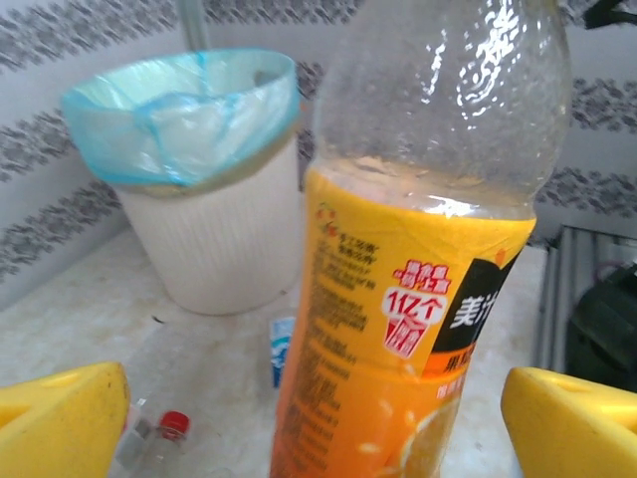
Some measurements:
In image coordinates, the gripper lies on the following side of the small red-capped bottle near <164, 433>: right.
The vertical direction in the image that takes the gripper toward the small red-capped bottle near <164, 433> is down.
The bin near <219, 239> is the target; the vertical direction the small red-capped bottle near <164, 433> needs to travel in the image is up.
To be in the horizontal centre of the wrist-camera image, the bin near <219, 239> would need to be nudged to the right.
